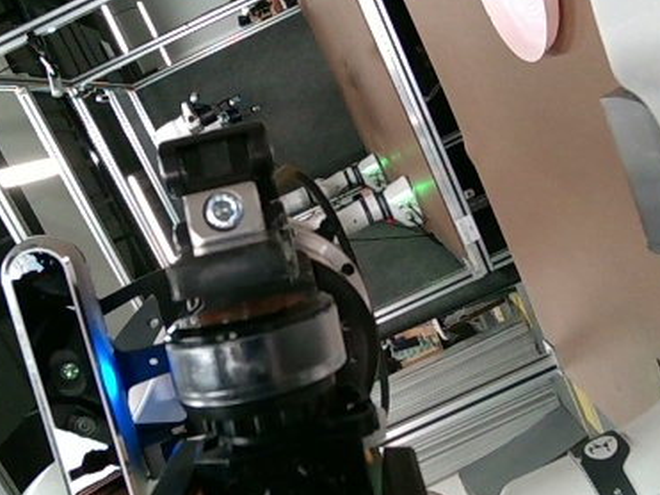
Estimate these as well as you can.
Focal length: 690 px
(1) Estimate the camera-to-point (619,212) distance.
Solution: 72.8 cm
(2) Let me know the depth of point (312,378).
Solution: 14.0 cm
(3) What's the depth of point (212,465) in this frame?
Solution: 14.0 cm
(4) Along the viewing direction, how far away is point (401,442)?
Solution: 151.6 cm
